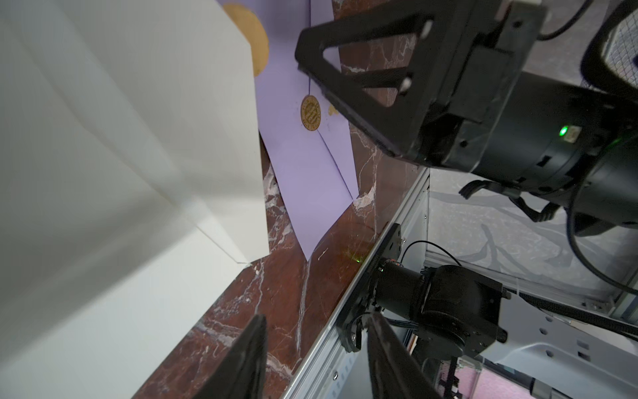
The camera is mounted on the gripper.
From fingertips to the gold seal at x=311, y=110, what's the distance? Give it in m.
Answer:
0.151
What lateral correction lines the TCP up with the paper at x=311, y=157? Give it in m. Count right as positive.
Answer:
-0.006
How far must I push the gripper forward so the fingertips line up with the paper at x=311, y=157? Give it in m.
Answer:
0.128
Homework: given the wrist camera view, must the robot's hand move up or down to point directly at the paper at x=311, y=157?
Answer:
up
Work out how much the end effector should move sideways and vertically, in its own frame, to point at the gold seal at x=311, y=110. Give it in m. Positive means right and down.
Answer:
[-0.005, -0.065]
